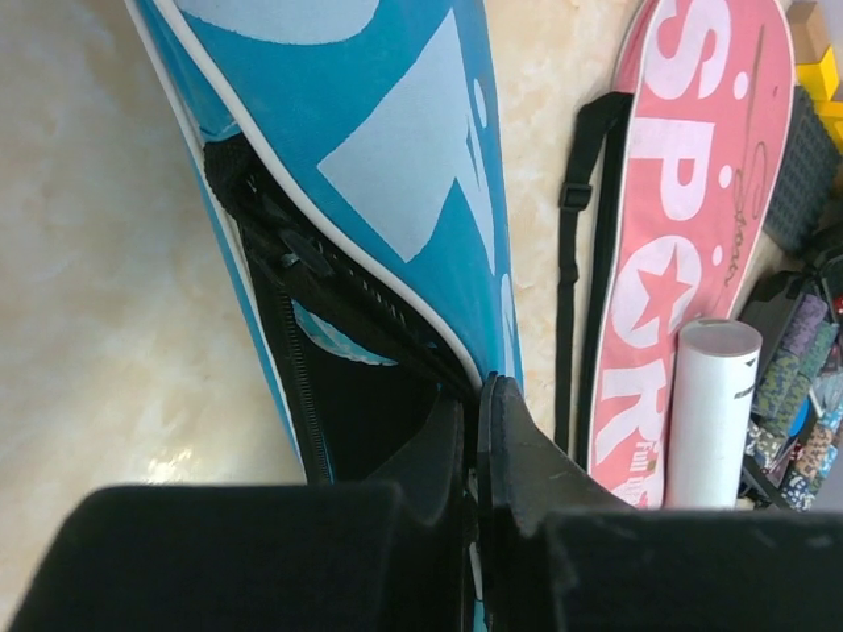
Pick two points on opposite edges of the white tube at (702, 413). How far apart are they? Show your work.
Real size ≈ 6.3 cm
Opposite edges: (672, 411), (748, 418)
Size in the image = √((748 − 672)² + (418 − 411)²) = 76 px
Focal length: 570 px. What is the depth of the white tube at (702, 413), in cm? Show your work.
Distance = focal length × real size ÷ size in the image = 570 × 6.3 ÷ 76 = 47.2 cm
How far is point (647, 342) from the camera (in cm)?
46.2
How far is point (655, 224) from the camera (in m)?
0.428
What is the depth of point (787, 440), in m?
0.644
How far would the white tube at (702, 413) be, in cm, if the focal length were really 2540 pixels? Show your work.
Distance = focal length × real size ÷ size in the image = 2540 × 6.3 ÷ 76 = 210.6 cm
